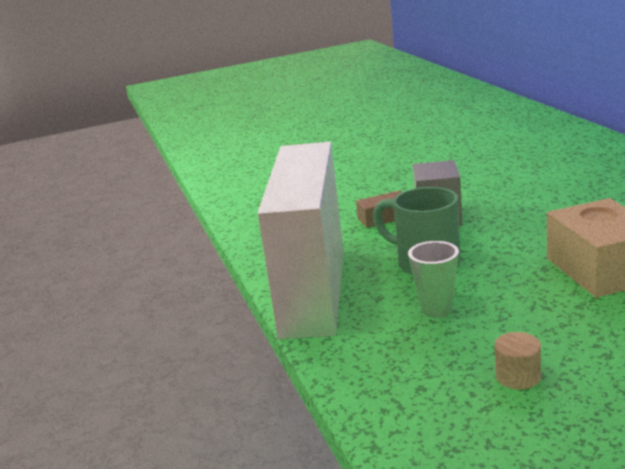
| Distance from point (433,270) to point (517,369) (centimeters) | 13.6 |
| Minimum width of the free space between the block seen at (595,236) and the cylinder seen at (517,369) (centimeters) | 13.8 |
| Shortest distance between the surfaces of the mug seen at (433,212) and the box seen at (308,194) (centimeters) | 3.9 |
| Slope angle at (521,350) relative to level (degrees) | 1 |
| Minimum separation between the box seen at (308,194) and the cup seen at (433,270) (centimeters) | 7.7 |
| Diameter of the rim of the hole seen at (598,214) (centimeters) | 3.7 |
